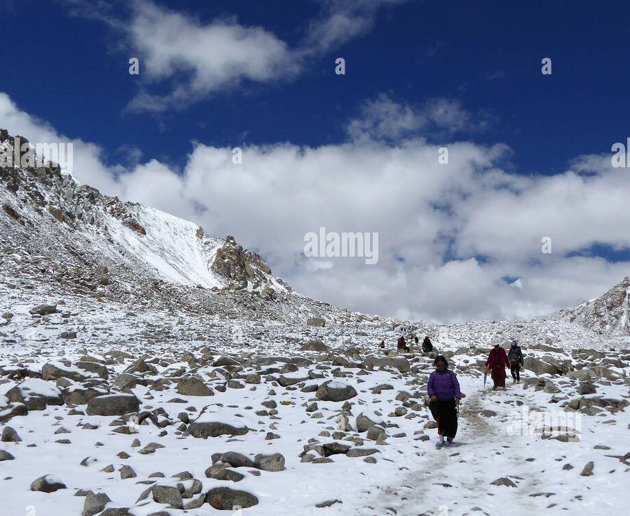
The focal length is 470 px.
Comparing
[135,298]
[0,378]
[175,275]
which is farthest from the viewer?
[175,275]

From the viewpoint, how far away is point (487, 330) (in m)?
59.8

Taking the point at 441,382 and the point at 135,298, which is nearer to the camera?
the point at 441,382

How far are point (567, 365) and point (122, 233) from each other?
70435 mm

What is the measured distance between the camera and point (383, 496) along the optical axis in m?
8.43

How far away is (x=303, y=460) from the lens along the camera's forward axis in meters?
10.4

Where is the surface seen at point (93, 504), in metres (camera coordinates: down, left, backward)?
(3.81, 3.39, -7.27)

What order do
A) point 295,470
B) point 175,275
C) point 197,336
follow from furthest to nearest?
1. point 175,275
2. point 197,336
3. point 295,470

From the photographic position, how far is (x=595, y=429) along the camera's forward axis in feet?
41.8

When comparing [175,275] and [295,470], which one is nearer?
[295,470]

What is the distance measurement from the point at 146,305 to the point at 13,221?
17965 mm

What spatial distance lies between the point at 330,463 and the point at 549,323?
66.8 m

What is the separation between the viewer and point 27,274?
37.8 meters

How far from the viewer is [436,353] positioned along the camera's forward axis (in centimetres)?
3238

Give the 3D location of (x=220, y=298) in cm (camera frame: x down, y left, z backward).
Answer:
(501, 1139, -5761)

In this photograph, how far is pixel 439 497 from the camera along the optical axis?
8.36 m

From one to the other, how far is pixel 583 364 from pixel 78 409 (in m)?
25.7

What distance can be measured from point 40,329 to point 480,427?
906 inches

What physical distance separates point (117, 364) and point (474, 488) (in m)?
16.7

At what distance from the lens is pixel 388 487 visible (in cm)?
896

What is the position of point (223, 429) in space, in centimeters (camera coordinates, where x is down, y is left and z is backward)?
(462, 244, -1253)

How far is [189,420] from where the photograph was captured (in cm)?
1338

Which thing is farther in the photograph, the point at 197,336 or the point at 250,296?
the point at 250,296
